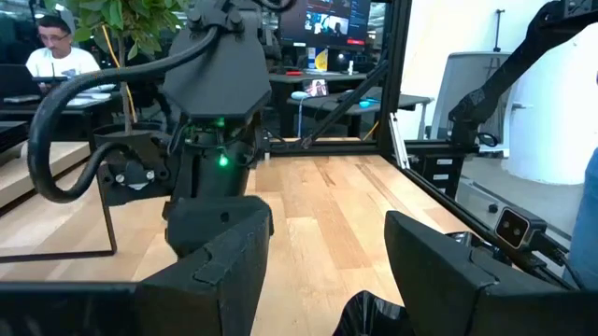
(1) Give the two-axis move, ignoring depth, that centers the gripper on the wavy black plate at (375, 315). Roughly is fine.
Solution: 0.05 m right; 0.15 m down
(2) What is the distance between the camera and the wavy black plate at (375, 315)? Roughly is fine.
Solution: 0.26 m
